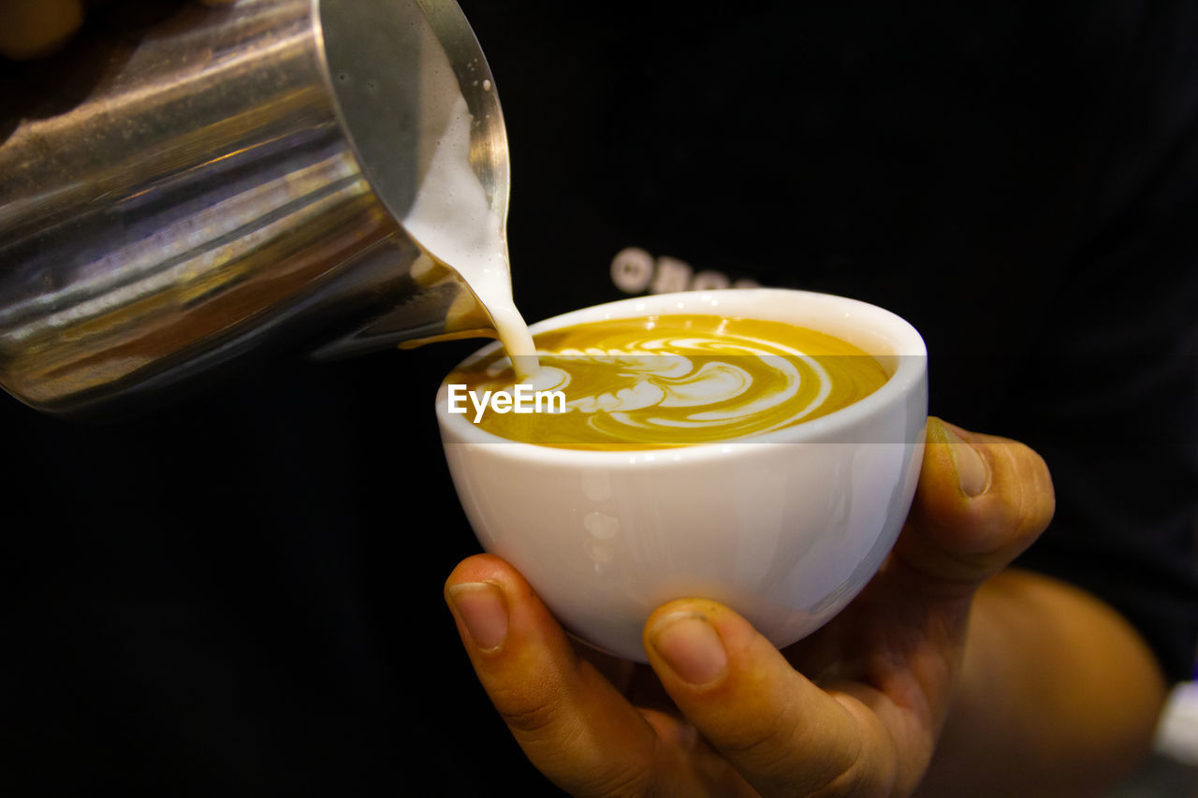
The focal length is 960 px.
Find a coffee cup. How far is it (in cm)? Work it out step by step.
Pixel: (706, 494)
Opposite edges: (479, 541), (921, 440)
Size in pixels = sqrt((921 - 479)^2 + (541 - 440)^2) = 453 px
Real size ≈ 8.6 cm
Depth = focal length * real size / size in pixels = 960 * 8.6 / 453 = 18.2 cm
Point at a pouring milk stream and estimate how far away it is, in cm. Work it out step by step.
Pixel: (461, 206)
Opposite edges: (426, 31), (518, 379)
Size in pixels = sqrt((518 - 426)^2 + (379 - 31)^2) = 360 px
Real size ≈ 8.4 cm
Depth = focal length * real size / size in pixels = 960 * 8.4 / 360 = 22.4 cm
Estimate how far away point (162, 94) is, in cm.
17.3
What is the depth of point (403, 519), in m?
0.323
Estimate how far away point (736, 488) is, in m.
0.171
